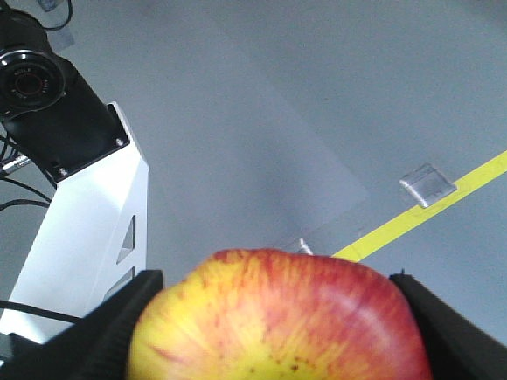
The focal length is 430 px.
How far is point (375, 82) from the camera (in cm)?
153.1
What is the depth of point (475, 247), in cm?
112.3
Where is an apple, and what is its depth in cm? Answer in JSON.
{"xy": [271, 334], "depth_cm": 8.7}
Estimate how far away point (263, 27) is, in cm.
181.6
